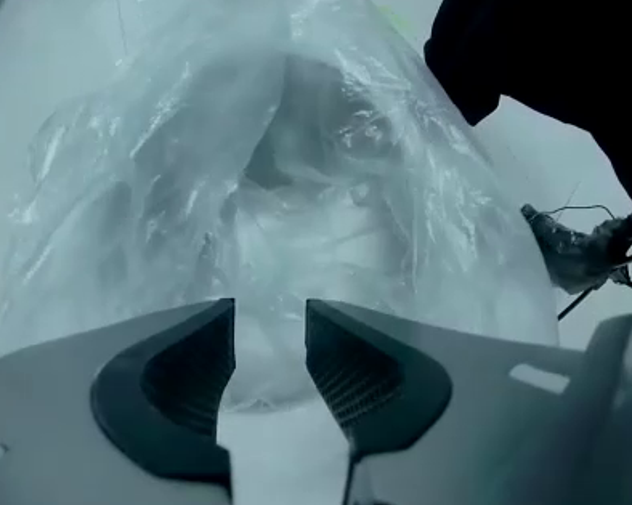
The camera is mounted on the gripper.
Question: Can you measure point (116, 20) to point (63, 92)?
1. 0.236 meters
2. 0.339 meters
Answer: 2

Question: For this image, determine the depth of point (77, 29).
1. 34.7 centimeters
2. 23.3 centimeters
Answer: 1

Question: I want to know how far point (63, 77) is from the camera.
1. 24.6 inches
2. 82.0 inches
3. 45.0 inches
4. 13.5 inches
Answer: 4

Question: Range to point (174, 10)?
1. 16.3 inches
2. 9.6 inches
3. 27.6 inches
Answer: 1

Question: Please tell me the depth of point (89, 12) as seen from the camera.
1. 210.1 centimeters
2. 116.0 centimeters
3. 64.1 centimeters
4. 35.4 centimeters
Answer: 4

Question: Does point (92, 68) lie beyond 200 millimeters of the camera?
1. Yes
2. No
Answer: 1

